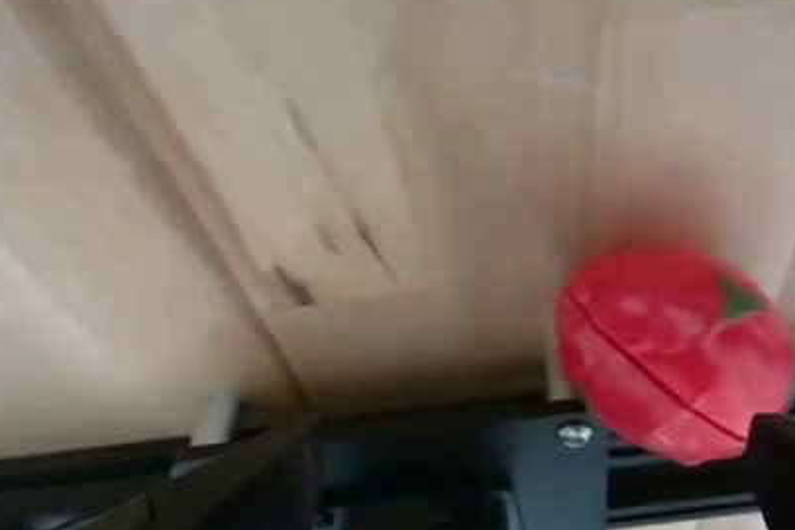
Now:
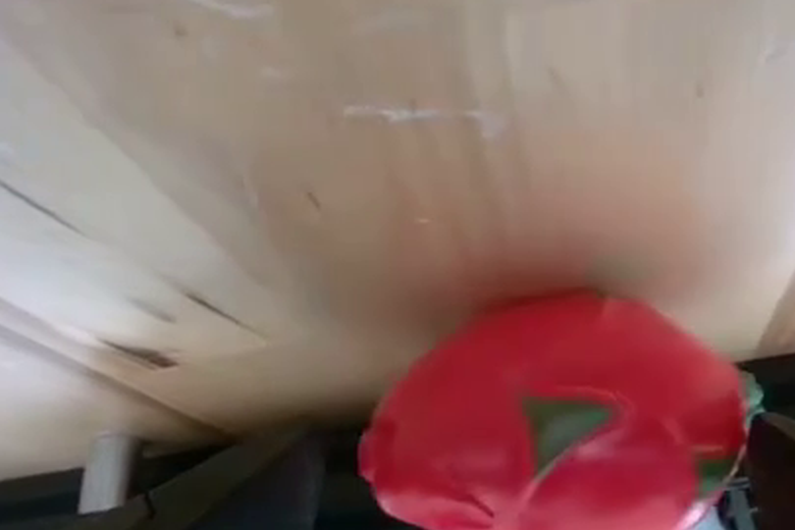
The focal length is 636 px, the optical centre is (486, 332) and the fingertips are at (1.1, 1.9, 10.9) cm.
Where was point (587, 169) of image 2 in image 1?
[657, 141]
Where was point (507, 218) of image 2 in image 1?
[597, 175]
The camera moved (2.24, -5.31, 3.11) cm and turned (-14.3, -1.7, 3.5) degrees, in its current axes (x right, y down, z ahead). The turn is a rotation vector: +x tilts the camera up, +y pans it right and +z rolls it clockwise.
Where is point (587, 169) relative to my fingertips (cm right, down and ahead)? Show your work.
In image 1: (657, 141)
Lens distortion: small
Without the rotation = (657, 141) rotated by (14.3, 1.7, -3.5) degrees = (681, -66)
Disparity in y = -66 - 169 = -235 px
Pixels from centre = -66 - 332 = -398 px
Depth = (focal length × move down - pixels from centre × move ahead) / disparity = (636 × (-5.31) - (-398) × 3.11) / (-235) = (-3377.16 - (-1237.78)) / (-235) = -2139.38 / (-235) = 9.1 cm
Right of the camera = (x - centre x) × depth / focal length = (587 - 486) × 9.1 / 636 = 1.4 cm
Down from the camera = (y - centre y) × depth / focal length = (169 - 332) × 9.1 / 636 = -2.3 cm
From the fingertips = (right, down, depth) - fingertips = (1.4, -2.3, 9.1) - (1.1, 1.9, 10.9) = (0.3, -4.2, -1.8) cm
If I closed now, would that point be between the fingertips? no
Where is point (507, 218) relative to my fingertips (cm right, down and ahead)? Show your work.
In image 1: (597, 175)
Lens distortion: small
Without the rotation = (597, 175) rotated by (14.3, 1.7, -3.5) degrees = (613, -18)
Disparity in y = -18 - 218 = -236 px
Pixels from centre = -18 - 332 = -350 px
Depth = (focal length × move down - pixels from centre × move ahead) / disparity = (636 × (-5.31) - (-350) × 3.11) / (-236) = (-3377.16 - (-1088.5)) / (-236) = -2288.66 / (-236) = 9.7 cm
Right of the camera = (x - centre x) × depth / focal length = (507 - 486) × 9.7 / 636 = 0.3 cm
Down from the camera = (y - centre y) × depth / focal length = (218 - 332) × 9.7 / 636 = -1.7 cm
From the fingertips = (right, down, depth) - fingertips = (0.3, -1.7, 9.7) - (1.1, 1.9, 10.9) = (-0.8, -3.6, -1.2) cm
If I closed now, would that point be between the fingertips? no
